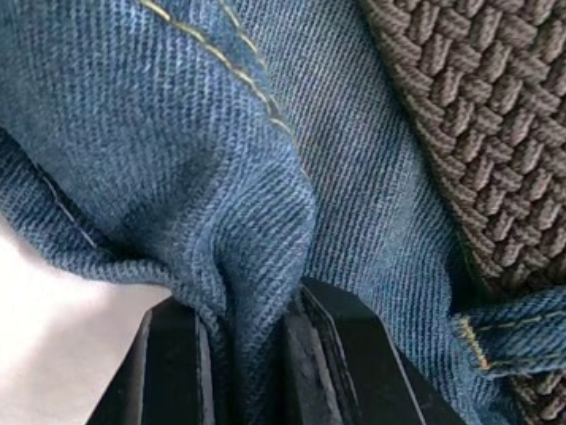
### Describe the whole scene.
Blue denim with yellowish stitching fills most of the view, and a fold of it is bunched between two dark gripper fingers at the bottom. A brown braided band runs along the right side and goes under a denim loop. A plain, pale surface shows at the lower left.

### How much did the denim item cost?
Can't tell from the photo.

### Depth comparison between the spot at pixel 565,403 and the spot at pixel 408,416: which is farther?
the spot at pixel 565,403

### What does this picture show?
A dark gripper is pinching a fold of blue denim, next to a brown woven band that passes under a denim loop.

